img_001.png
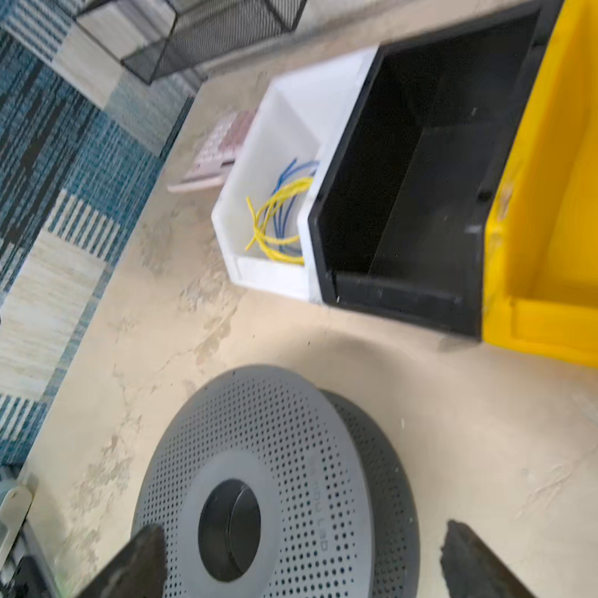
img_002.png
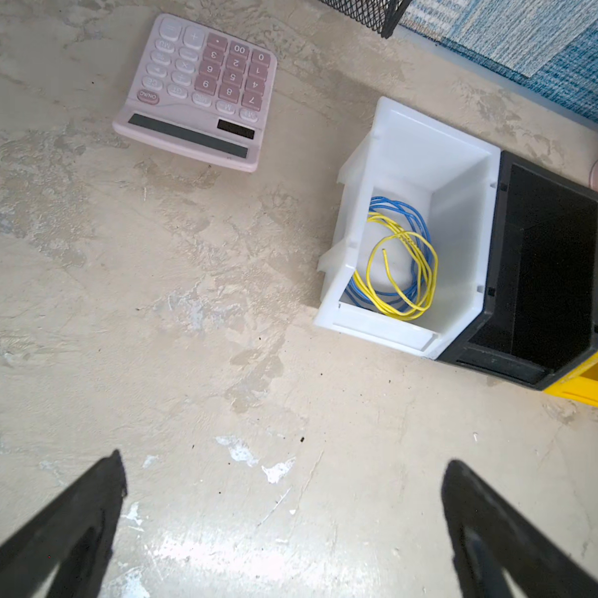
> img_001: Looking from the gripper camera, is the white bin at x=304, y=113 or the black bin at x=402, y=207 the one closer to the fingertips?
The black bin.
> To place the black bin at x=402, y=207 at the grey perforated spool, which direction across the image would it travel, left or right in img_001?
Left.
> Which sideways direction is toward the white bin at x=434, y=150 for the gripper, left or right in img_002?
Right.
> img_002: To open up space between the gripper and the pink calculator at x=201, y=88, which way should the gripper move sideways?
Right.
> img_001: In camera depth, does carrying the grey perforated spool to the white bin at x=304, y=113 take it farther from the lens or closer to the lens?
Farther.
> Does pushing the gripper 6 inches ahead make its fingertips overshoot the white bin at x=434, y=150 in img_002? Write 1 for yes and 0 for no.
0
